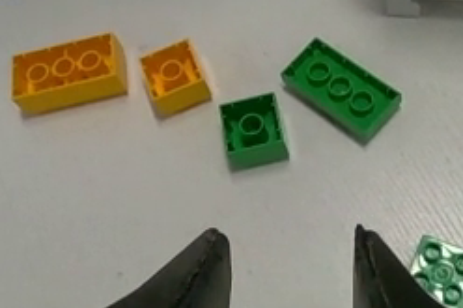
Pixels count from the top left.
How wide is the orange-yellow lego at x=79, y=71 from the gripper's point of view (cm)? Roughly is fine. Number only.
4

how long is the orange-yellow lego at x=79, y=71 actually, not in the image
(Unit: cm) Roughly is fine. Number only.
7

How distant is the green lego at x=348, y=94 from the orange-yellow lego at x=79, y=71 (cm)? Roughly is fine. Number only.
16

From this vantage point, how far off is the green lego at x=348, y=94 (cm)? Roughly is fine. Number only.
41

